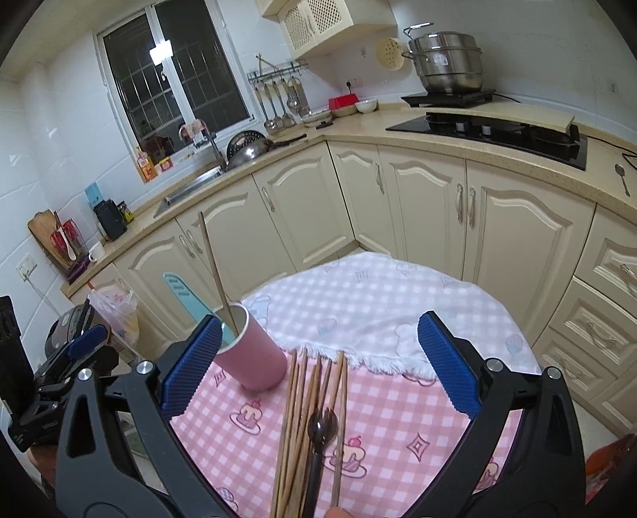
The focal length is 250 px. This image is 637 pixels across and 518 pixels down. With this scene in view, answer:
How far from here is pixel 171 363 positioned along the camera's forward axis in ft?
0.23

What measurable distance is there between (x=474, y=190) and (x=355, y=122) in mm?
852

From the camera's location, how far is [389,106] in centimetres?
140.3

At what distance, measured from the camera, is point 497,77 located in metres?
0.68

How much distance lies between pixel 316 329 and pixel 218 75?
1798 mm

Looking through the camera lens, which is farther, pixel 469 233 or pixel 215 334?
pixel 469 233

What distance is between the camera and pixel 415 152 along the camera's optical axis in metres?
0.76

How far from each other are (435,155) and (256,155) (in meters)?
0.91

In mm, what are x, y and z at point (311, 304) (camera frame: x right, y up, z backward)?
(-15, -99, -407)

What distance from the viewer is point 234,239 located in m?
1.21

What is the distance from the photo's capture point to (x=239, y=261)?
1.27 m

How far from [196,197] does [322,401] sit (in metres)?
1.06

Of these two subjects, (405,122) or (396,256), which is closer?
(405,122)

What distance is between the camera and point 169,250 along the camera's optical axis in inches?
41.47

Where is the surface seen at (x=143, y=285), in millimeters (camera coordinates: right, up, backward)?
(-930, -212, -1034)

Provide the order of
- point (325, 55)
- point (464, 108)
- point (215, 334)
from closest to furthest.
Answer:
point (215, 334)
point (464, 108)
point (325, 55)

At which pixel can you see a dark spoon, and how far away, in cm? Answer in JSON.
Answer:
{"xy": [321, 434], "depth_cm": 21.8}

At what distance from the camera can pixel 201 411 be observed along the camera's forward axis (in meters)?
0.28
